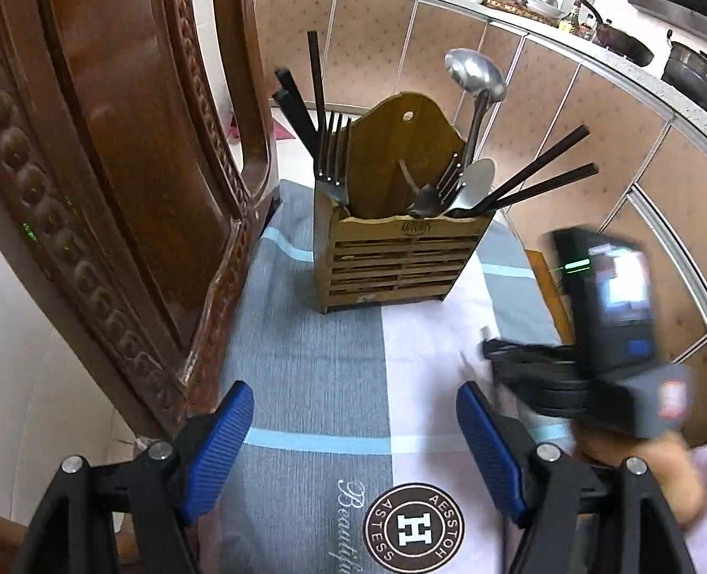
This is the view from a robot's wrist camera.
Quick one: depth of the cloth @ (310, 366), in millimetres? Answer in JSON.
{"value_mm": 284}
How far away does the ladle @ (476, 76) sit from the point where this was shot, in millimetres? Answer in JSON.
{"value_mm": 229}
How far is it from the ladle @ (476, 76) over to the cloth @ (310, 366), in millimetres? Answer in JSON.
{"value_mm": 291}
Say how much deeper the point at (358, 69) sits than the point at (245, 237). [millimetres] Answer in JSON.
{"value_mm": 1158}
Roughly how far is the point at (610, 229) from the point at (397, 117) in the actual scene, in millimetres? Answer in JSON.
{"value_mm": 743}
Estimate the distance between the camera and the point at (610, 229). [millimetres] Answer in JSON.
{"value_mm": 652}
